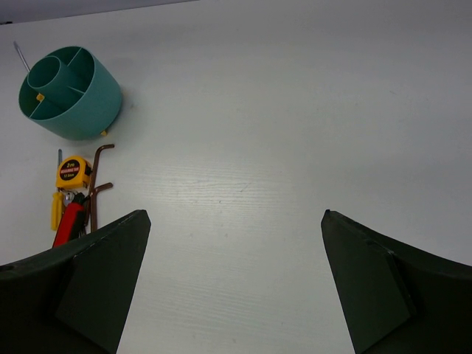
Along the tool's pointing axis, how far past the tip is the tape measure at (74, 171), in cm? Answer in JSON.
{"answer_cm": 24.4}
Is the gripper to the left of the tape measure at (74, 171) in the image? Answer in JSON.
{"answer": false}
